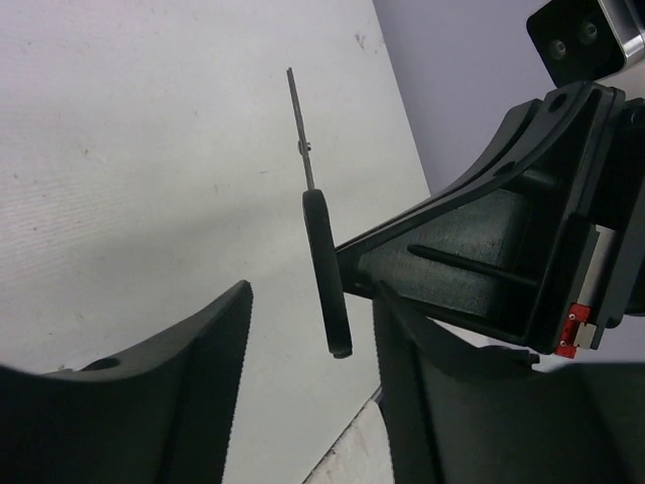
Between the point at (506, 269) and the point at (33, 313), what's closest to the camera?
1: the point at (506, 269) 2: the point at (33, 313)
-> 1
Between the point at (105, 118) and the point at (489, 215), what's closest to the camera?
1: the point at (105, 118) 2: the point at (489, 215)
-> 2
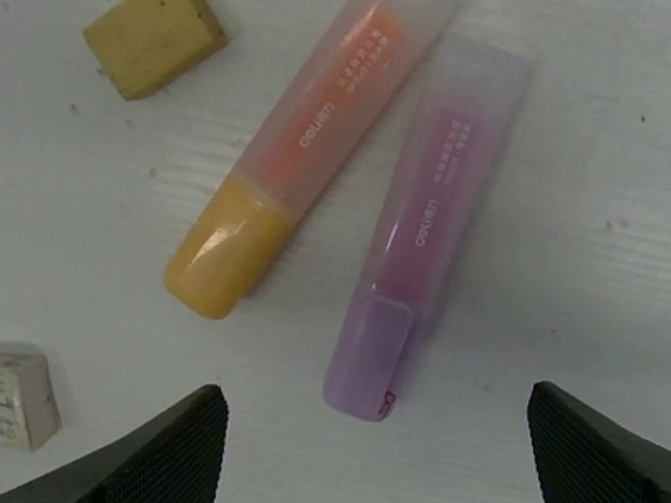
Between the point at (631, 169) and the point at (72, 174), what's closest to the camera?
1: the point at (631, 169) 2: the point at (72, 174)
-> 1
